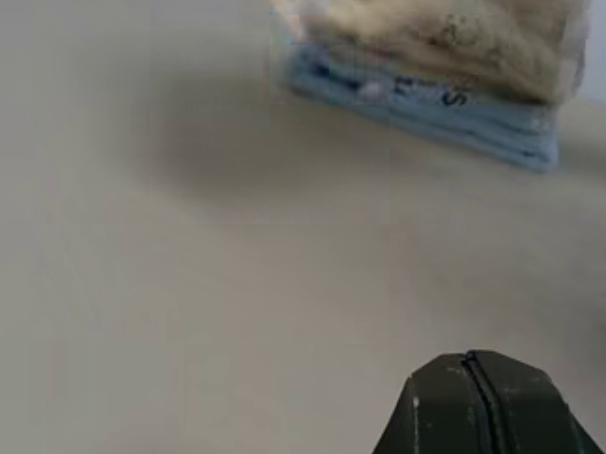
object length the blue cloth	155 mm
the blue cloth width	30 mm
